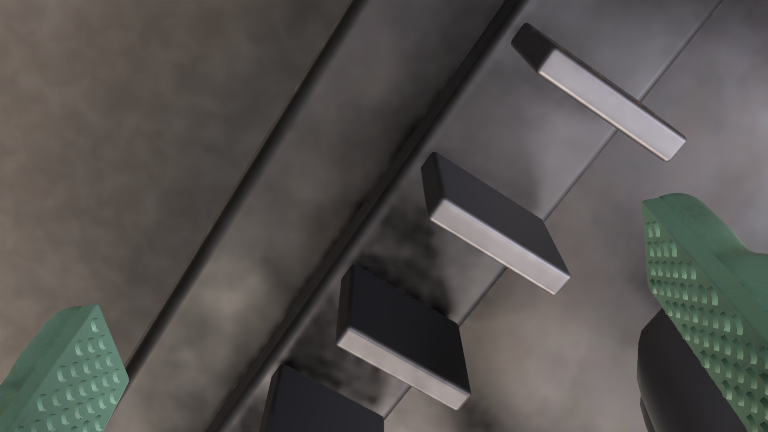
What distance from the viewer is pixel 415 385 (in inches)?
11.60

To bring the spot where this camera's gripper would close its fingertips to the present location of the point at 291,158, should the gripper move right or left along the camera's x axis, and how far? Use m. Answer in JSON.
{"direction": "left", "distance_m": 0.042}

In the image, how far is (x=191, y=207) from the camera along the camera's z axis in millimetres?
1203

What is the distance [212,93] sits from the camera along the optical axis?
3.706 feet

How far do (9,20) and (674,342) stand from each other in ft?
3.59

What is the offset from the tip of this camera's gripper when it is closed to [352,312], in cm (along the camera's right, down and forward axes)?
(-1.0, 2.2, 14.2)

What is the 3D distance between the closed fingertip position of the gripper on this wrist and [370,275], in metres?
0.18

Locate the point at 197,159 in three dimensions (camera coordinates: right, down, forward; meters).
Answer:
(-0.297, -0.090, 1.171)

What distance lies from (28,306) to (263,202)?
1.08m

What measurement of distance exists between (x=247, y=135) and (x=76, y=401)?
1044 mm

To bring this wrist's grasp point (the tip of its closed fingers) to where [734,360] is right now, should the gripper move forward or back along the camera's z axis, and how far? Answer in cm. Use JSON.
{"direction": "back", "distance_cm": 4.2}

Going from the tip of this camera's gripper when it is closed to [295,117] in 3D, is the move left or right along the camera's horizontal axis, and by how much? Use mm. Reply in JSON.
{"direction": "left", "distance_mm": 39}

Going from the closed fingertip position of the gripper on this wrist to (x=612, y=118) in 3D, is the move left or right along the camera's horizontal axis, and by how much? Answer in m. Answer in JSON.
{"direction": "right", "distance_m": 0.081}

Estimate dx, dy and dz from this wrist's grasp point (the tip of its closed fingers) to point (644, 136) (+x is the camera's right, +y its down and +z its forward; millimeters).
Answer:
(92, -44, 103)

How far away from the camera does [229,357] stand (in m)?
0.40

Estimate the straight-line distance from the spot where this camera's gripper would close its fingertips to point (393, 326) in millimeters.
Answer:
156

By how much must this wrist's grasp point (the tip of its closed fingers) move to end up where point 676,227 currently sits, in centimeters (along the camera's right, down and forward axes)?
(5.4, -1.4, -2.2)

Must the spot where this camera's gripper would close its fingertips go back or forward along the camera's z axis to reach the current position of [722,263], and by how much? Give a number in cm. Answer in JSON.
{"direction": "back", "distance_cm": 3.6}

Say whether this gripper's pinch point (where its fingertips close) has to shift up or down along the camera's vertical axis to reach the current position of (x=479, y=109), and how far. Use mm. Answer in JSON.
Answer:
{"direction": "up", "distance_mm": 61}

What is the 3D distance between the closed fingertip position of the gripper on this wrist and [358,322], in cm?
14.1
